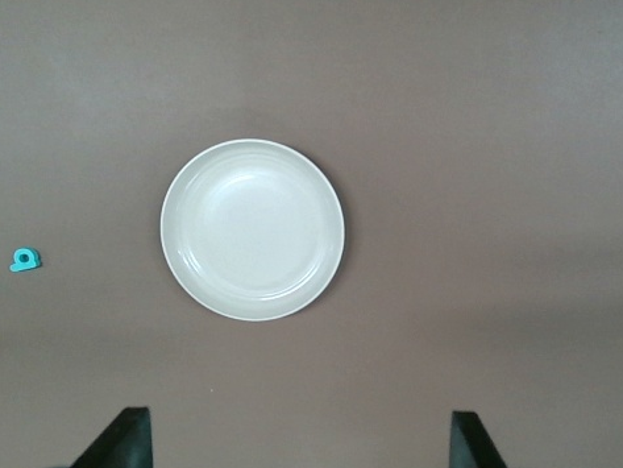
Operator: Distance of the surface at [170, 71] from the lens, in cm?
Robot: Its depth is about 55.5 cm.
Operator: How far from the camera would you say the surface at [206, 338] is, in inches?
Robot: That's 23.8 in.
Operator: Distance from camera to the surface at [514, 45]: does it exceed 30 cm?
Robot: yes
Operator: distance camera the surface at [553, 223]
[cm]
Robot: About 54.5 cm from the camera.
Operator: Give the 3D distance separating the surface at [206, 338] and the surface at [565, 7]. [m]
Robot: approx 0.532 m
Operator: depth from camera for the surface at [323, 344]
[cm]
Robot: I'd estimate 59.2 cm.
